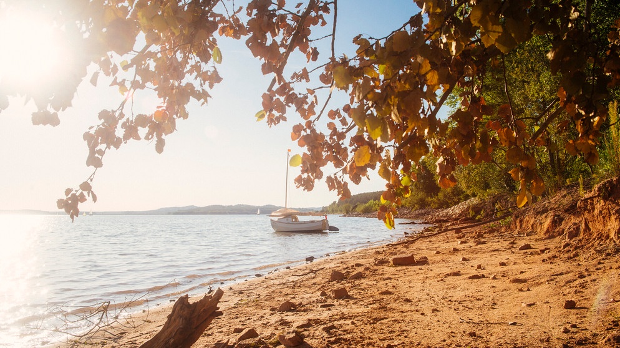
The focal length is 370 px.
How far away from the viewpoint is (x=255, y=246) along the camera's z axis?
23.1 m

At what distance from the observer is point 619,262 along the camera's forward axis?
4.27m

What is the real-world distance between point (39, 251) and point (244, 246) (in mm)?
13864

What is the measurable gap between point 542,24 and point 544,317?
8.72 ft

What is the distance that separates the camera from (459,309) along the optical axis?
152 inches

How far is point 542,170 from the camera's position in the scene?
12102mm

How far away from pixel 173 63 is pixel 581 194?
7492mm

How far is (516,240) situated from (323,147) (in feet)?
25.8

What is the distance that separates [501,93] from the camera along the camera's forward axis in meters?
14.3

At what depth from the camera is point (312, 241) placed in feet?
88.8

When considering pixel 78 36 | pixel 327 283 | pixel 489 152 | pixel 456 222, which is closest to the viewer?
pixel 78 36

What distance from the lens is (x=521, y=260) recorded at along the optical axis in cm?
597

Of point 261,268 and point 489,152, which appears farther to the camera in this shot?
point 261,268

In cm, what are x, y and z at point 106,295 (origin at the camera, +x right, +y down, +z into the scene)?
(-512, 306, 917)

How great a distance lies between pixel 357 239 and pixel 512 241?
1747cm

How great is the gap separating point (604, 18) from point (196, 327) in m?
15.1

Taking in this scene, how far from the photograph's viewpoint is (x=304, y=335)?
3662 millimetres

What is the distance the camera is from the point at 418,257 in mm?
8625

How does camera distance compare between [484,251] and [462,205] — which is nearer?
[484,251]

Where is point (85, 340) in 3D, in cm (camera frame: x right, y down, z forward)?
(-325, 241, 528)

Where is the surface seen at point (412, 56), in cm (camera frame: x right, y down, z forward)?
(37, -43, 133)

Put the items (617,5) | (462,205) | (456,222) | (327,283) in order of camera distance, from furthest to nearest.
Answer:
(462,205) → (456,222) → (617,5) → (327,283)

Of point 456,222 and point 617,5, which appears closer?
point 617,5
